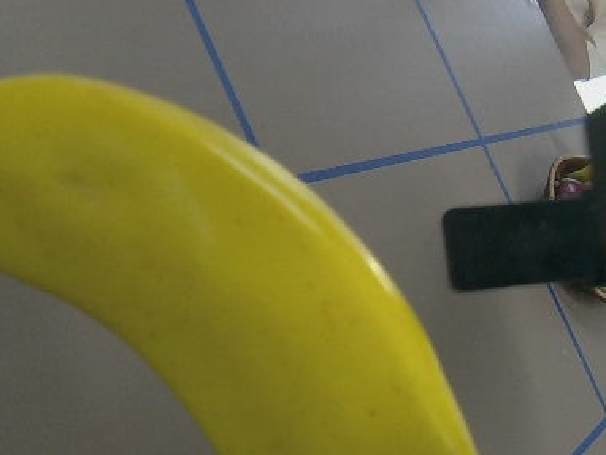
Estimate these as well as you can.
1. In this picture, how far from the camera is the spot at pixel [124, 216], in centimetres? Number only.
12.2
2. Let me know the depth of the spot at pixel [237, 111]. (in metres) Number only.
0.671
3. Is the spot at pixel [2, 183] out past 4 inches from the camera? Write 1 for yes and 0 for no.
1
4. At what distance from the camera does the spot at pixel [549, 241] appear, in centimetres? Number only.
17.1
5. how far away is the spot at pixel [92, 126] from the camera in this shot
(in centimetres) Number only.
12.7
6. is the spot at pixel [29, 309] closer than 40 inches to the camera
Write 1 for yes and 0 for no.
1
